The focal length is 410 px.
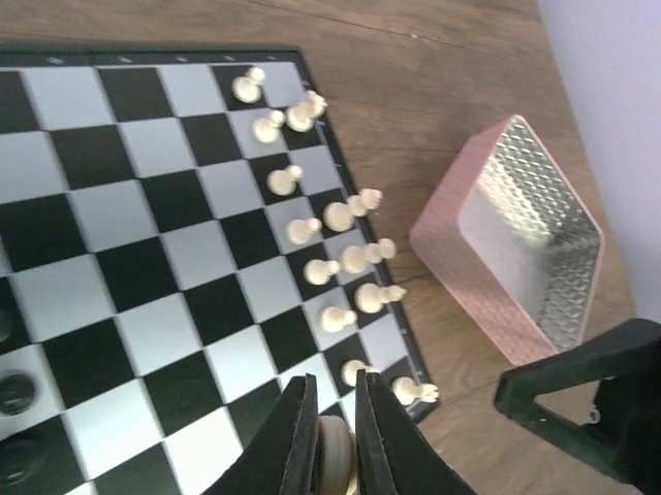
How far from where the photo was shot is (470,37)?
464 millimetres

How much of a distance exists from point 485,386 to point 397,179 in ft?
0.63

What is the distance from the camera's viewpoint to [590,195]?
1.784 feet

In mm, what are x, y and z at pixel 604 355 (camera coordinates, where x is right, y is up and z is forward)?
(101, -39, 150)

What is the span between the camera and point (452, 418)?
31.7 centimetres

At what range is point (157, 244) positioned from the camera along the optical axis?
20.8 cm

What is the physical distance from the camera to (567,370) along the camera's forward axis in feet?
0.49

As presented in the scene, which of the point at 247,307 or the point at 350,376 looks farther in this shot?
the point at 350,376

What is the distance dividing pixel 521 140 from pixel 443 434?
0.28m

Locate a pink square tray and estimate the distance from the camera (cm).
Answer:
(516, 237), 42.2 cm

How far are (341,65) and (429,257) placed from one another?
176mm

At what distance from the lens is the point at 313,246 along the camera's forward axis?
0.854 ft

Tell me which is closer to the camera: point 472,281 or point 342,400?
point 342,400

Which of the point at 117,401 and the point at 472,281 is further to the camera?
the point at 472,281

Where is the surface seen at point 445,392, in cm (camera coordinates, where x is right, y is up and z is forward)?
(8.8, -11.2, 31.9)

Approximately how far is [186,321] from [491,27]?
19.88 inches

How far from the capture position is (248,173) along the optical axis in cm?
24.7

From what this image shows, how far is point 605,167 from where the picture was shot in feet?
1.95
